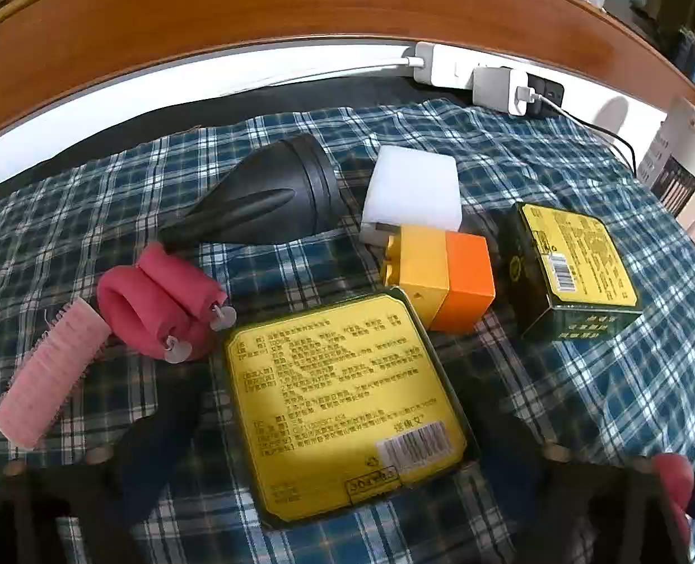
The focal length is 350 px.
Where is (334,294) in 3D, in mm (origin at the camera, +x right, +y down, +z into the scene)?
(-6, 6, 157)

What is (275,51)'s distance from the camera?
0.830 feet

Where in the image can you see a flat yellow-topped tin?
[346,399]

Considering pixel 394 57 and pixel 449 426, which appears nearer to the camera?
pixel 449 426

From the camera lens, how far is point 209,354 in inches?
5.24

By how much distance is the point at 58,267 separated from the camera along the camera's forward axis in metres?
0.151

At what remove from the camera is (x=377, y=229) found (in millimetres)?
166

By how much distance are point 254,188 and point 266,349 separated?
0.225ft

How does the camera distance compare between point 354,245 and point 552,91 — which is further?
point 552,91

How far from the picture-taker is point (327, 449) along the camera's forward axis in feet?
0.282

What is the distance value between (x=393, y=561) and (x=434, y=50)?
1.193ft

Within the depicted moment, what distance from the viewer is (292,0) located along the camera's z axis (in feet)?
0.706

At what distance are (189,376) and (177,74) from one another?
0.851 feet

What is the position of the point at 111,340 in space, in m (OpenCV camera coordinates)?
(-0.108, 0.027, 0.131)

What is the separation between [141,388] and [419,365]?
0.363 ft

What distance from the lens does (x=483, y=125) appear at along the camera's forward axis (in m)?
0.278

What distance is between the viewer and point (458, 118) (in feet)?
0.899
